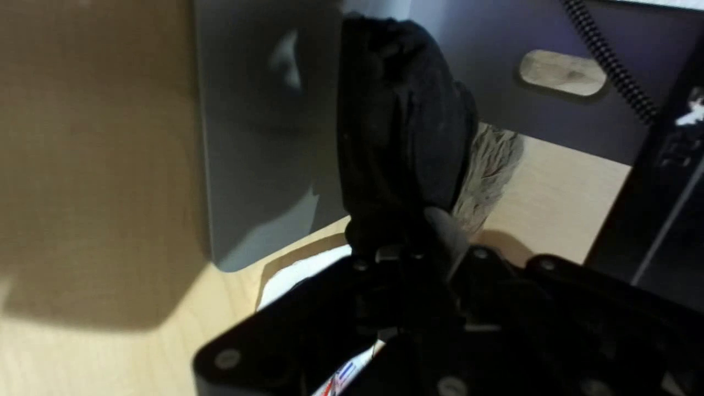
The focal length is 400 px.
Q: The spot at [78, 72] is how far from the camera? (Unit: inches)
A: Approximately 5.6 in.
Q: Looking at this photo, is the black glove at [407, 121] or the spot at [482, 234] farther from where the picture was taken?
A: The spot at [482, 234].
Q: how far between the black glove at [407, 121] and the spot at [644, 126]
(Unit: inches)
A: Approximately 5.5 in.
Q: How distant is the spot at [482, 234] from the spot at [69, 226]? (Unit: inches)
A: Approximately 20.3 in.
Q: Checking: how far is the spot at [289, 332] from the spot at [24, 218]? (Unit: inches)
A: Approximately 4.9 in.
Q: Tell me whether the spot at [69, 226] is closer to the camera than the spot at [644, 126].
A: Yes.
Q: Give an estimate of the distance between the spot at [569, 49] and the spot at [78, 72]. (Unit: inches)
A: Approximately 8.7 in.
